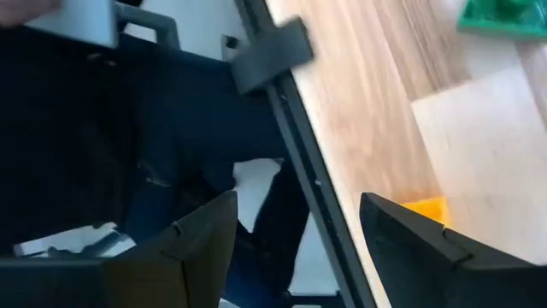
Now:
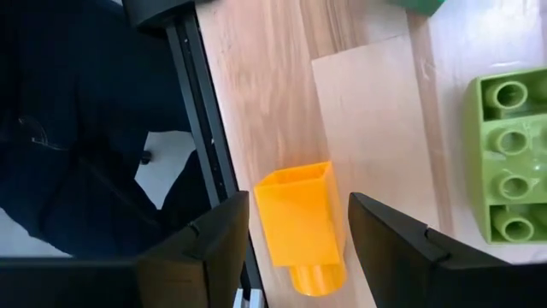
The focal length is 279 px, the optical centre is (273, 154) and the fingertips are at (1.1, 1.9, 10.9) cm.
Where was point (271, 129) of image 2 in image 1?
[375, 170]
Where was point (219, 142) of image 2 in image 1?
[324, 184]
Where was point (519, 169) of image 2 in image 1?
out of view
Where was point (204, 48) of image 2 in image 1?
[303, 104]
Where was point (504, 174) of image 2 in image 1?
out of view
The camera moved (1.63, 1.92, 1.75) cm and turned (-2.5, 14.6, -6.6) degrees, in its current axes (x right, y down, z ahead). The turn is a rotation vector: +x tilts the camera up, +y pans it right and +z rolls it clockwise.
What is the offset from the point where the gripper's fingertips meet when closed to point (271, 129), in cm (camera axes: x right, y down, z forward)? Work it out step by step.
Same point in image 1: (375, 170)
Lens distortion: small
Corrected for the turn = (375, 170) rotated by (2.5, -14.6, 6.6) degrees = (298, 164)
Parallax in y = 164 - 129 = 35 px
Pixels from centre = 164 - 154 = 10 px
Depth = (focal length * move down - pixels from centre * move ahead) / parallax = (279 * 1.92 - 10 * 1.75) / 35 = (535.68 - 17.5) / 35 = 518.18 / 35 = 14.8 cm
Right of the camera = (x - centre x) * depth / focal length = (271 - 273) * 14.8 / 279 = -0.1 cm
Down from the camera = (y - centre y) * depth / focal length = (129 - 154) * 14.8 / 279 = -1.3 cm
Offset = (right, down, depth) - fingertips = (-0.1, -1.3, 14.8) - (1.1, 1.9, 10.9) = (-1.2, -3.2, 3.9) cm
Between the fingers? no
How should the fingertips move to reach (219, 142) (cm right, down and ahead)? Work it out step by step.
Same point in image 1: (324, 184)
Lens distortion: small
Corrected for the turn = (324, 184) rotated by (2.5, -14.6, 6.6) degrees = (249, 173)
Parallax in y = 173 - 142 = 31 px
Pixels from centre = 173 - 154 = 19 px
Depth = (focal length * move down - pixels from centre * move ahead) / parallax = (279 * 1.92 - 19 * 1.75) / 31 = (535.68 - 33.25) / 31 = 502.43 / 31 = 16.2 cm
Right of the camera = (x - centre x) * depth / focal length = (219 - 273) * 16.2 / 279 = -3.1 cm
Down from the camera = (y - centre y) * depth / focal length = (142 - 154) * 16.2 / 279 = -0.7 cm
Offset = (right, down, depth) - fingertips = (-3.1, -0.7, 16.2) - (1.1, 1.9, 10.9) = (-4.2, -2.6, 5.3) cm
Between the fingers? no
